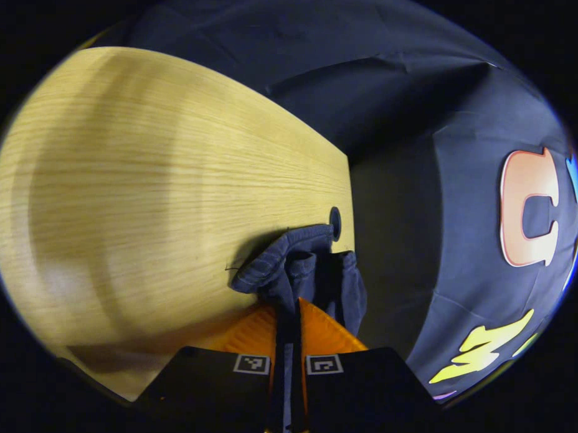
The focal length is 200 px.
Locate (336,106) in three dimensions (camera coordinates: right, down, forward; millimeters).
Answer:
(98, -265, 351)

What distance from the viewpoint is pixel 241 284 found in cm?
11.9

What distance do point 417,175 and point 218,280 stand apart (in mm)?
349

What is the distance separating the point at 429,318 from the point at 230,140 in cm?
47.2

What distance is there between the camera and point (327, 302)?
161 mm

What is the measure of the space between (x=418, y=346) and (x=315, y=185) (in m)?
0.47

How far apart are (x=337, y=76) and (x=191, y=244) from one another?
0.44 m

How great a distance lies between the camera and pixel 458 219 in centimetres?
25.4

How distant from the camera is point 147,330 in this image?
0.07 m

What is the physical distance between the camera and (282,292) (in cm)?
12.4

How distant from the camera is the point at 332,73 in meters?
0.31

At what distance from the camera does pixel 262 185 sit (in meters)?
0.15

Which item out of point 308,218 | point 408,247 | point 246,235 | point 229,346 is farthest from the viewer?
point 408,247

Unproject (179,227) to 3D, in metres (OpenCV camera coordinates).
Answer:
(-0.057, 0.006, 0.093)

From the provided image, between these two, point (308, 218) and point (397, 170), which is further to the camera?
point (397, 170)

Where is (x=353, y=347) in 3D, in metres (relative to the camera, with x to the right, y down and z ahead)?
(0.032, 0.073, 0.075)

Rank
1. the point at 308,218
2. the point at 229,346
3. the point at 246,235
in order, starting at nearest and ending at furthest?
the point at 229,346 < the point at 246,235 < the point at 308,218

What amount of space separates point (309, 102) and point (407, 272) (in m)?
0.45

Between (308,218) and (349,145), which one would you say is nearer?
(308,218)

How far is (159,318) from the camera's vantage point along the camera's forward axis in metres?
0.07

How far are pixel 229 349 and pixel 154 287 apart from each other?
5.0 centimetres

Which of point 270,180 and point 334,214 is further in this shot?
point 334,214

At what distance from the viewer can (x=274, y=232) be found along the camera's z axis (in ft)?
0.54
